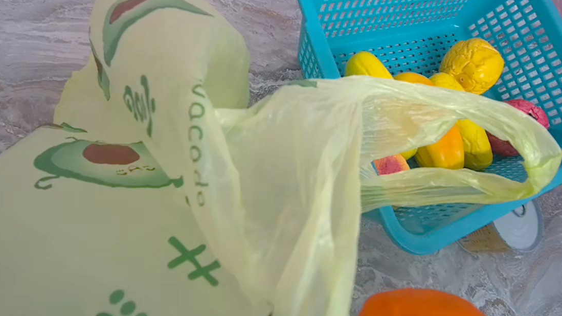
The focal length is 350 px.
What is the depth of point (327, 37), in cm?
41.5
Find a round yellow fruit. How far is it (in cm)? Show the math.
Pixel: (473, 62)
Opposite edges: (451, 47), (496, 81)
Span in pixels = √((496 - 451)² + (81 - 47)²) = 56 px
True span ≈ 6.7 cm
Distance from the camera = focal length · true span / span in pixels = 350 · 6.7 / 56 = 41.9 cm
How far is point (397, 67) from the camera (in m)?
0.458
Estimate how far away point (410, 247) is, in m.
0.266
